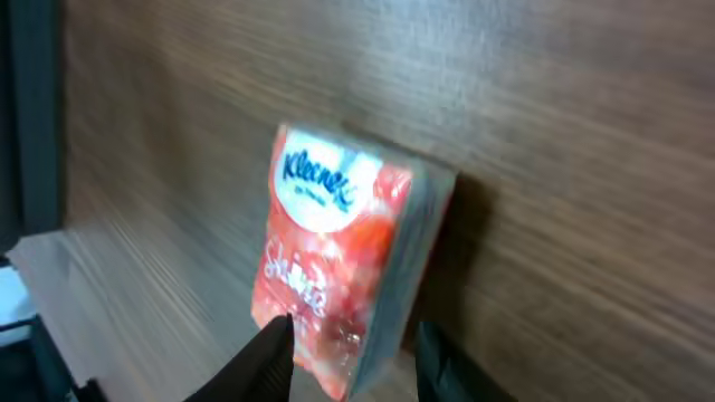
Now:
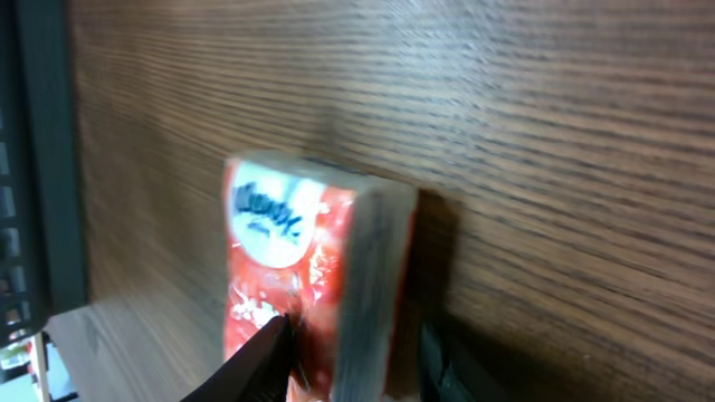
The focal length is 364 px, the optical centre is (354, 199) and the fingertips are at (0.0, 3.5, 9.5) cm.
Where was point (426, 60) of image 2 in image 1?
[442, 39]
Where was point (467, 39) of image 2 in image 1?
[480, 27]
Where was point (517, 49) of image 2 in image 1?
[520, 43]
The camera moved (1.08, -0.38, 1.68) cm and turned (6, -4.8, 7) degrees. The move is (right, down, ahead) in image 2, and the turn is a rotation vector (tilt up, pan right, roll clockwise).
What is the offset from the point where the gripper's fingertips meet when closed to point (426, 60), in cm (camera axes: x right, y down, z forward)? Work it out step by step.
Same point in image 1: (442, 39)
Lens distortion: small
Without the rotation = (442, 39) rotated by (-6, 4.8, -7) degrees = (453, 69)
Disparity in x = 453 - 426 = 27 px
Pixels from centre = 453 - 354 = 99 px
Depth = (focal length × move right - pixels from centre × move ahead) / disparity = (364 × 1.08 - 99 × 1.68) / 27 = (393.12 - 166.32) / 27 = 226.8 / 27 = 8.4 cm
Right of the camera = (x - centre x) × depth / focal length = (426 - 354) × 8.4 / 364 = 1.7 cm
Down from the camera = (y - centre y) × depth / focal length = (60 - 199) × 8.4 / 364 = -3.2 cm
Offset = (right, down, depth) - fingertips = (1.7, -3.2, 8.4) - (0.0, 3.5, 9.5) = (1.7, -6.7, -1.1) cm
Between the fingers? no
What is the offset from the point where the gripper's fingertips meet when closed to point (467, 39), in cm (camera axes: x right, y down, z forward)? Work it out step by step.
Same point in image 1: (480, 27)
Lens distortion: small
Without the rotation = (480, 27) rotated by (-6, 4.8, -7) degrees = (489, 52)
Disparity in x = 489 - 467 = 22 px
Pixels from centre = 489 - 354 = 135 px
Depth = (focal length × move right - pixels from centre × move ahead) / disparity = (364 × 1.08 - 135 × 1.68) / 22 = (393.12 - 226.8) / 22 = 166.32 / 22 = 7.6 cm
Right of the camera = (x - centre x) × depth / focal length = (467 - 354) × 7.6 / 364 = 2.4 cm
Down from the camera = (y - centre y) × depth / focal length = (39 - 199) × 7.6 / 364 = -3.3 cm
Offset = (right, down, depth) - fingertips = (2.4, -3.3, 7.6) - (0.0, 3.5, 9.5) = (2.4, -6.8, -1.9) cm
Between the fingers? no
